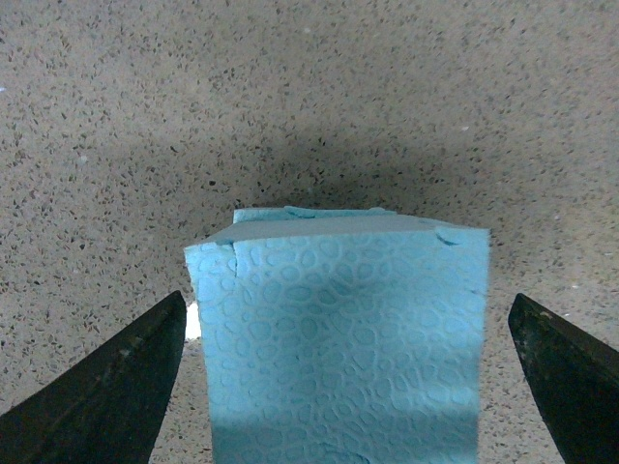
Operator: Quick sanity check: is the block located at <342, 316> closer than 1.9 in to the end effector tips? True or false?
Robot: True.
